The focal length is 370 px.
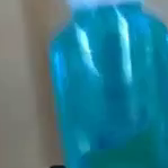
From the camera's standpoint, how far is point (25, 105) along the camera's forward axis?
12.0 centimetres

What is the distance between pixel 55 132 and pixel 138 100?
1.26 inches

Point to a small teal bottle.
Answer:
(115, 129)

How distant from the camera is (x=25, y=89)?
12.0 centimetres

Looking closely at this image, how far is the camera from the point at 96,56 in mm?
101

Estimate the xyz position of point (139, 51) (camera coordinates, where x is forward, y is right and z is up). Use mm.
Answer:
(102, 15, 9)

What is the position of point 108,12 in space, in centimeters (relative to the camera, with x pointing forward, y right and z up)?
(10.1, 0.7, 1.9)

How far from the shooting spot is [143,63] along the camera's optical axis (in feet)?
0.34

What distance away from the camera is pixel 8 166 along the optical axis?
12.0 centimetres

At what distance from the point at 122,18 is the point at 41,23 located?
3.1 centimetres

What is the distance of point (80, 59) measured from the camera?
10.3cm

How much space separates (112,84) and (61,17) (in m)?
0.03

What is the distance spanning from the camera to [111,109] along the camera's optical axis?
10.2 cm

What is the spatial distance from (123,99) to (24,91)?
3.5 centimetres

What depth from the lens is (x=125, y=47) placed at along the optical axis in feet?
0.33
